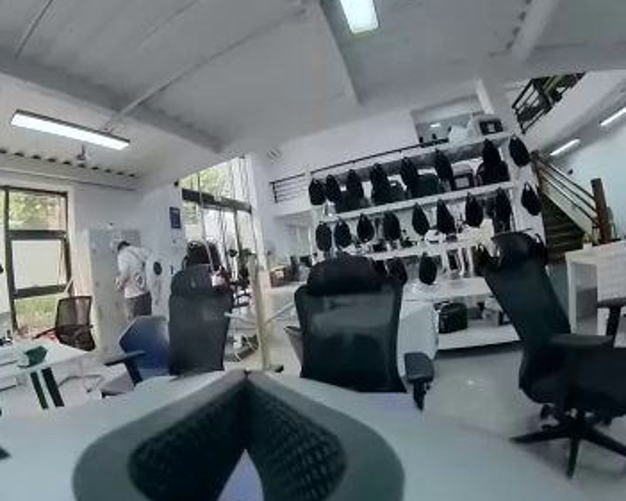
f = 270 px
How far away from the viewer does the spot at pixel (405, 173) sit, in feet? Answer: 7.6
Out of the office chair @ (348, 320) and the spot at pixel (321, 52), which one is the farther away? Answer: spot at pixel (321, 52)
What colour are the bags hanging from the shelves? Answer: The hanging bags are black.
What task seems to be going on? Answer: No clear task is visible; the gripper is just facing an office with chairs and shelves.
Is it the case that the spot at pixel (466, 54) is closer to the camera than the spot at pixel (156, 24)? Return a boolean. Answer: False
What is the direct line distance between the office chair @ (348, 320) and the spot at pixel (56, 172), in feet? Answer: 13.8
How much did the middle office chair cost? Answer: Can't tell from the photo.
